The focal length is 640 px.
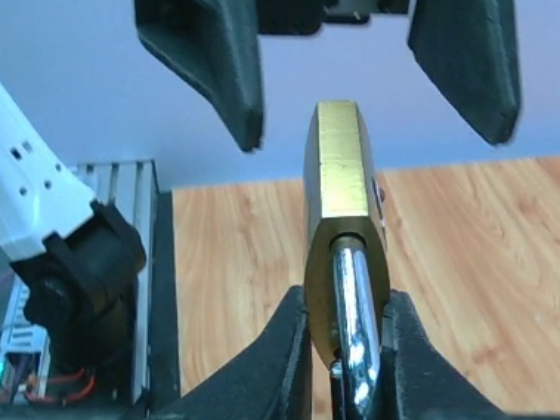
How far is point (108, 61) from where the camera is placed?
0.77 metres

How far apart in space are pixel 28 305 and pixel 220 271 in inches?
8.31

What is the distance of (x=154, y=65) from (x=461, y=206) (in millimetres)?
403

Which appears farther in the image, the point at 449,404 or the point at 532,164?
the point at 532,164

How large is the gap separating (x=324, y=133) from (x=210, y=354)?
496mm

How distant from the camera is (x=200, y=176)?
34.22 inches

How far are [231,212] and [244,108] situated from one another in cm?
62.9

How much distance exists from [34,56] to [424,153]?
19.38 inches

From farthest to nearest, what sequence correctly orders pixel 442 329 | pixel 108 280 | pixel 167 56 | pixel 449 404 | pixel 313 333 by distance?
pixel 442 329, pixel 108 280, pixel 167 56, pixel 313 333, pixel 449 404

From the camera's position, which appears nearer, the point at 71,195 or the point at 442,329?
the point at 71,195

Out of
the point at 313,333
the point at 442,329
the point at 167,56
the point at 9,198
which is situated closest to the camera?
the point at 313,333

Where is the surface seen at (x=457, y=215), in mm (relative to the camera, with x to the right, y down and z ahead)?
(218, 6, 757)

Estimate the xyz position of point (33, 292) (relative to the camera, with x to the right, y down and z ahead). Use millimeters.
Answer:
(-185, 63, 515)

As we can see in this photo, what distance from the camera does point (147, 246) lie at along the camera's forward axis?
0.73 meters

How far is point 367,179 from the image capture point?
12.1 cm

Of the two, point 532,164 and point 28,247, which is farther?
point 532,164

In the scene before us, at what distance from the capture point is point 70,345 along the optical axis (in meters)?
0.55

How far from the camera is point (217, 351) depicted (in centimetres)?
60.4

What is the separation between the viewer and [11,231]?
490mm

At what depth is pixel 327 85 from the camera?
80.4 cm

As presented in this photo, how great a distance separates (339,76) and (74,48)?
0.30m

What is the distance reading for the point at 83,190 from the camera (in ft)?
1.70

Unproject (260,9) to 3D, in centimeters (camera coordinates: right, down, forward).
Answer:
(-0.6, -6.5, 21.1)
